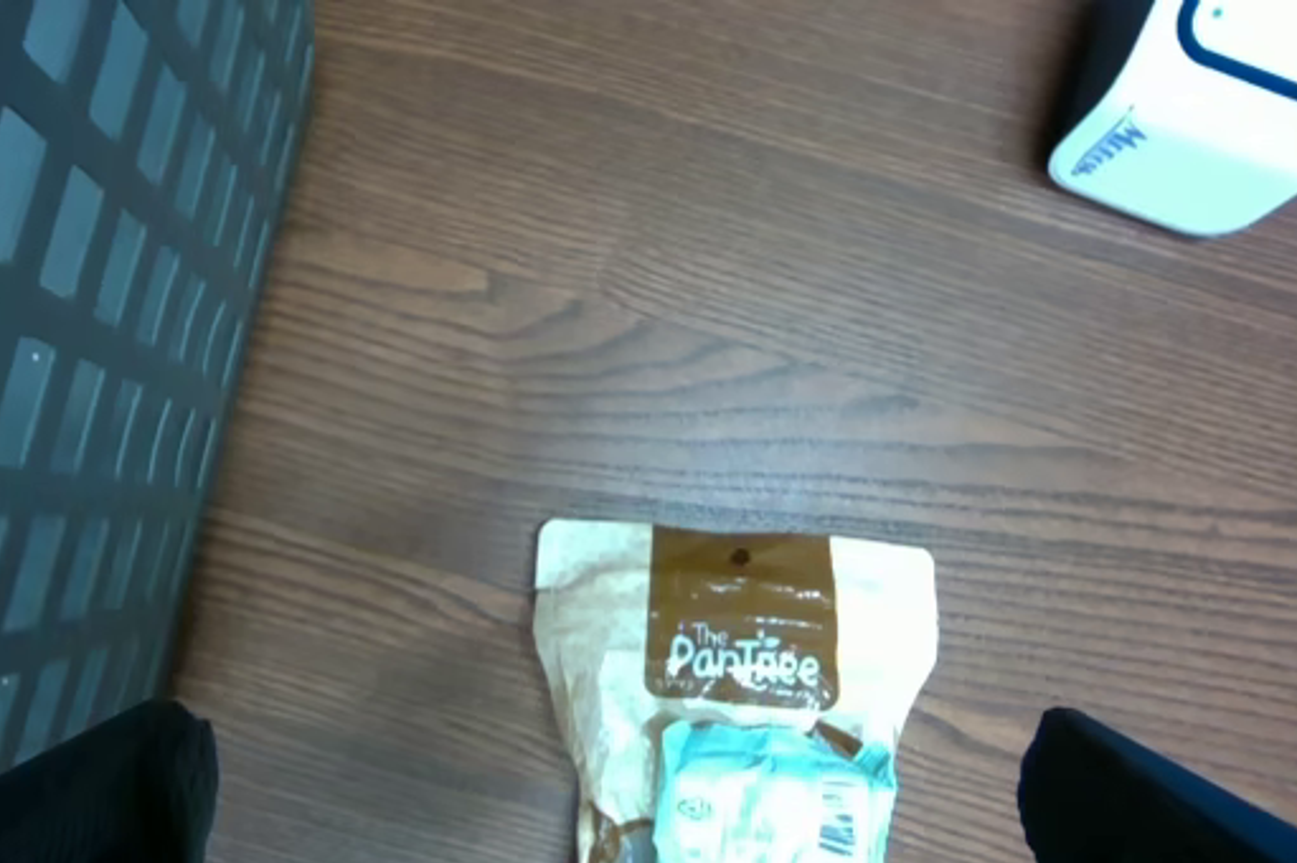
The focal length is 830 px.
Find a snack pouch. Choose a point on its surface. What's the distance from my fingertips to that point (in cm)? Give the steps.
Where the fingertips would meet: at (592, 751), depth ≈ 9.5 cm
Snack pouch: at (737, 645), depth ≈ 29.6 cm
Ahead = object depth - fingertip depth = 29.6 - 9.5 = 20.1 cm
Right of the fingertips ≈ 5.0 cm
Down from the fingertips ≈ 3.3 cm
Distance = √(ahead² + right² + down²) = √(20.1² + 5.0² + 3.3²) = 21.0 cm
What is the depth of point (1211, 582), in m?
0.346
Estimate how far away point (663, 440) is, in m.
0.340
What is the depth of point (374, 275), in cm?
34.1
